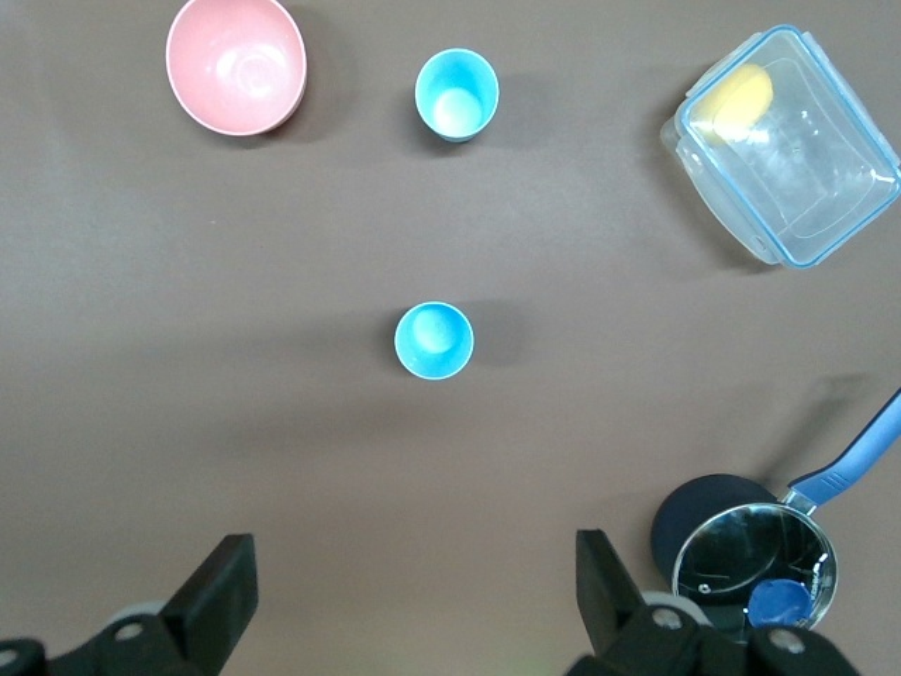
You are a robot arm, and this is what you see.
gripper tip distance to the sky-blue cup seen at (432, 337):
44.3 centimetres
